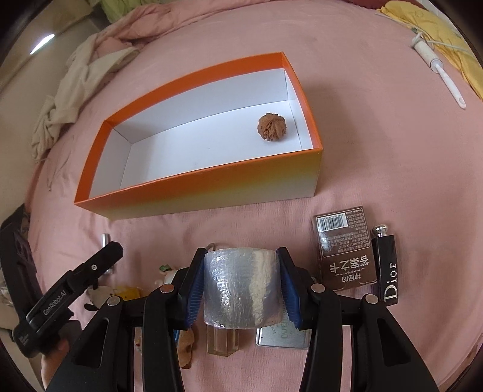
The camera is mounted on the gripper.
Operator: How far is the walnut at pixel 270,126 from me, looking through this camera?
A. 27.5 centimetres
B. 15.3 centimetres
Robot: B. 15.3 centimetres
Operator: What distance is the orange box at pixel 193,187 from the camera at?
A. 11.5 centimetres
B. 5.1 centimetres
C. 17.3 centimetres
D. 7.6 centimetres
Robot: A. 11.5 centimetres
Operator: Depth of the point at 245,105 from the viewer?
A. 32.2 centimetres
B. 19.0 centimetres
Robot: B. 19.0 centimetres
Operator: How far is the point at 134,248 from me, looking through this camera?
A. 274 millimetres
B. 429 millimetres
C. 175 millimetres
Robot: C. 175 millimetres
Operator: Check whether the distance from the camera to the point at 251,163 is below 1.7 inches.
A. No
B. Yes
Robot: A. No
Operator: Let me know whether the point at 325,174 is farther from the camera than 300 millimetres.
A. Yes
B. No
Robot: B. No
